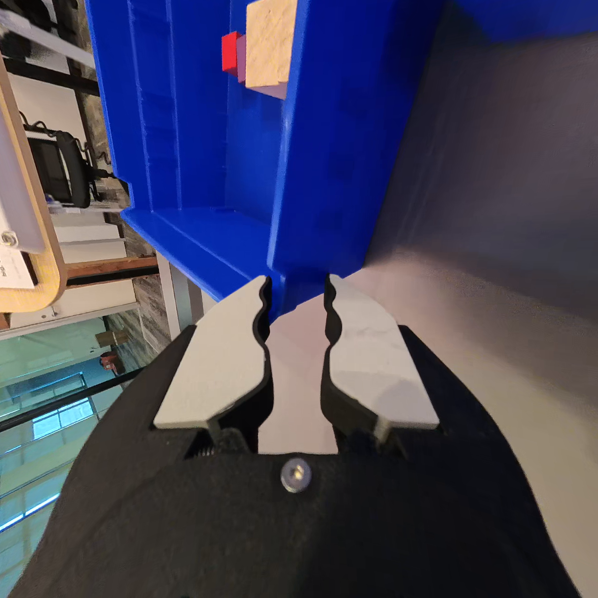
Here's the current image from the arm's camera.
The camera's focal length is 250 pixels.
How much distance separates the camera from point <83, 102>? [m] 3.206 metres
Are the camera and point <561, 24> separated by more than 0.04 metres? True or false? true
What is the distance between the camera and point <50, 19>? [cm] 265.3 centimetres
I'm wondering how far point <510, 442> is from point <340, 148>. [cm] 18.6 centimetres
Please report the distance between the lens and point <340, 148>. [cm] 10.8 centimetres
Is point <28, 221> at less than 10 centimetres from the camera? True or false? false
